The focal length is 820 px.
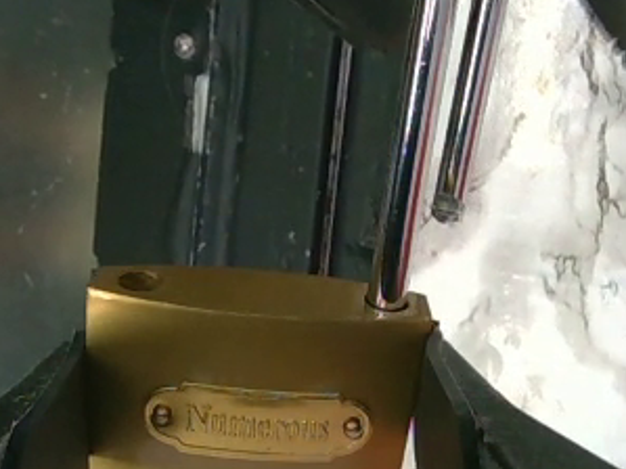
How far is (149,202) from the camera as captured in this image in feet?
1.310

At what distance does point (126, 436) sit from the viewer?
13.8cm

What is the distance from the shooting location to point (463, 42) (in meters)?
0.129

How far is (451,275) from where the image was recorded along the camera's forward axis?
1.084 feet

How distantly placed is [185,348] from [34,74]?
1.130ft

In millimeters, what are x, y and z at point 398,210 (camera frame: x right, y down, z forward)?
(13, -4, 130)

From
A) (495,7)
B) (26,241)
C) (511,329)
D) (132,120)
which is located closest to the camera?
(495,7)

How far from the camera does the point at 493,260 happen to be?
1.057 feet

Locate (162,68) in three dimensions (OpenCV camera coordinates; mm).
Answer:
(-72, -80, 394)

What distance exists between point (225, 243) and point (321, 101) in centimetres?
7.9

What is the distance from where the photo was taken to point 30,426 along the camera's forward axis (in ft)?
0.333

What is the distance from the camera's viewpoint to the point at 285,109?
36.6cm

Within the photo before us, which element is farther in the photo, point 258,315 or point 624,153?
point 624,153

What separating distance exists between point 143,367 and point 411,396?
0.045m

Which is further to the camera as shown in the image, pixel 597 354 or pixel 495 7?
pixel 597 354

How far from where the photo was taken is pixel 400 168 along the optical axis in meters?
0.129

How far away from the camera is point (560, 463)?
0.089 m

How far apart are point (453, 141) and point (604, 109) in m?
0.190

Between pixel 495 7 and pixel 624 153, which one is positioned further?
pixel 624 153

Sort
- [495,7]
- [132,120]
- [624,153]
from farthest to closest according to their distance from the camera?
[132,120], [624,153], [495,7]

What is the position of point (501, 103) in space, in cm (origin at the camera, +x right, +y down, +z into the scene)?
(7.2, -5.0, 32.0)

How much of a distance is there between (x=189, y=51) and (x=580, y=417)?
0.767 ft
